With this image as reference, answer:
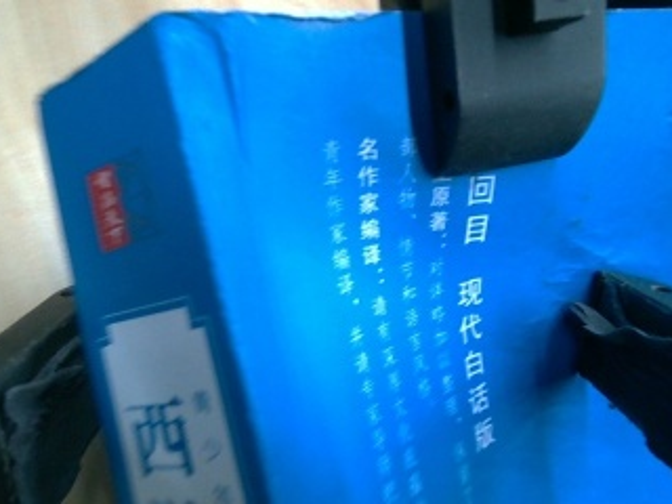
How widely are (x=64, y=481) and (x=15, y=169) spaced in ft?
0.328

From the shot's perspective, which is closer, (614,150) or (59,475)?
(59,475)

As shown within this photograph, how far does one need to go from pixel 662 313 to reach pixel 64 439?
0.294 ft

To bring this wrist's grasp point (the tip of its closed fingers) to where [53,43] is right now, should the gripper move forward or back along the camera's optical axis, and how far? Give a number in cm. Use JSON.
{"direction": "forward", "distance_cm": 4.1}

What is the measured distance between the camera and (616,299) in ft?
0.254

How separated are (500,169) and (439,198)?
0.033 feet

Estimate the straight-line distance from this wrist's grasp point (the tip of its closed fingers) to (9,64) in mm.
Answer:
128

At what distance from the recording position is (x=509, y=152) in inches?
2.47

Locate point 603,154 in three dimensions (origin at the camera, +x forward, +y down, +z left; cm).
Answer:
(8.3, -1.7, -4.7)

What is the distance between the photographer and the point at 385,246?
0.068 metres

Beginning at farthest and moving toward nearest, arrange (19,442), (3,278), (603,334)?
1. (3,278)
2. (603,334)
3. (19,442)

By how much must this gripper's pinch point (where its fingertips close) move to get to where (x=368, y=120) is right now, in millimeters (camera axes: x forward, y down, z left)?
(-50, -24, -1)

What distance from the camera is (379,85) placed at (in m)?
0.062

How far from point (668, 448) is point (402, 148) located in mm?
60

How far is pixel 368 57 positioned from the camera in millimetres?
61

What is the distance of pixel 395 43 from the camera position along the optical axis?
62mm

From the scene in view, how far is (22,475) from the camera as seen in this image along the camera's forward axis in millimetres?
54

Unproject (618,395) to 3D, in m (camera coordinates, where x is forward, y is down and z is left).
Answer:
(0.076, 0.023, -0.046)

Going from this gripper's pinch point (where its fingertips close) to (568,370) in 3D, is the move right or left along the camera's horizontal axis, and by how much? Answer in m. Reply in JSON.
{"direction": "right", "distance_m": 0.042}

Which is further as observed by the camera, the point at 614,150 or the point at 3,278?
the point at 3,278

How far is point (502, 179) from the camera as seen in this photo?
7.1 cm

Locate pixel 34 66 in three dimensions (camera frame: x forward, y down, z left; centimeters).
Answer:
(14.4, -6.1, 9.9)

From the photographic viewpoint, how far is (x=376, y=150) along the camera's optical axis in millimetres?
64

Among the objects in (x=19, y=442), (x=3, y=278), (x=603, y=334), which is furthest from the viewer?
(x=3, y=278)

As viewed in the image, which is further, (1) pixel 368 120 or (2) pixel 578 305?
(2) pixel 578 305

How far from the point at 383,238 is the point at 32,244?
0.104 meters

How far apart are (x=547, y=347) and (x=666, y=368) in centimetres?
2.2
